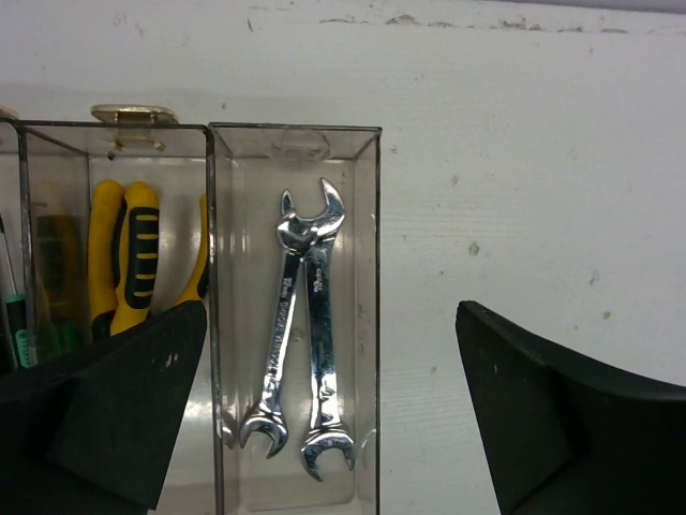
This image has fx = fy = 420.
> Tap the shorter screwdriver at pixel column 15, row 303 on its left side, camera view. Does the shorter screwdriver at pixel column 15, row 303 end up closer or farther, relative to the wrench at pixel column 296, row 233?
Closer.
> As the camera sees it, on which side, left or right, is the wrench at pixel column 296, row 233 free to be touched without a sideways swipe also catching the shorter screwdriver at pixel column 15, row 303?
Right.
